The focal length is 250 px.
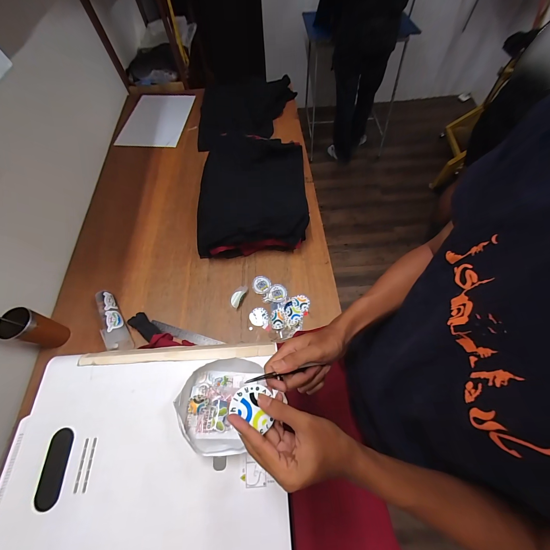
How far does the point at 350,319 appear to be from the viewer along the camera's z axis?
39.6cm

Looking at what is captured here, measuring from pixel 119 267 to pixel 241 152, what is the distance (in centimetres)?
61.6

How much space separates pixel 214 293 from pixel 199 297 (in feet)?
0.162

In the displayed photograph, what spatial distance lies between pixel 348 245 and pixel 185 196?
3.889 ft

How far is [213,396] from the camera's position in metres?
0.505

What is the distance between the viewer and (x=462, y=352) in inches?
10.92

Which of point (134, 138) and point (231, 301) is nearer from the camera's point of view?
point (231, 301)

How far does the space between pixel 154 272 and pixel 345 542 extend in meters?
0.850

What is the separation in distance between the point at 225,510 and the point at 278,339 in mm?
377

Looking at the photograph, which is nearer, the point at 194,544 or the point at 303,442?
the point at 303,442

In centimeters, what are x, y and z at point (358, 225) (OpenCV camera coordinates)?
(61.3, -36.5, 184.4)

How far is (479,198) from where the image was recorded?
280 millimetres

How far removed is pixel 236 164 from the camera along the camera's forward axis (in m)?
1.009

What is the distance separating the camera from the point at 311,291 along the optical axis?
802 mm

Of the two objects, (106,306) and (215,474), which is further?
(106,306)

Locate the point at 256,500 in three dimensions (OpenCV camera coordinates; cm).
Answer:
(-3.3, 39.6, 44.2)

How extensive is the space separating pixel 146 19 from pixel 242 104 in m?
1.123

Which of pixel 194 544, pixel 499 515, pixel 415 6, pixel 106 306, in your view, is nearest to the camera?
pixel 499 515

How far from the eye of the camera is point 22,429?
0.494m

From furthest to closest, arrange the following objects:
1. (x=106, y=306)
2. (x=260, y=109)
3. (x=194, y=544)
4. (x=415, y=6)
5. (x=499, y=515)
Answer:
(x=415, y=6)
(x=260, y=109)
(x=106, y=306)
(x=194, y=544)
(x=499, y=515)

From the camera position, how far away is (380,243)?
1822mm

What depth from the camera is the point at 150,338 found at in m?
0.725

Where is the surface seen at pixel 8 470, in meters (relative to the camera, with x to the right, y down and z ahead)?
(-0.494, 0.362, 0.467)
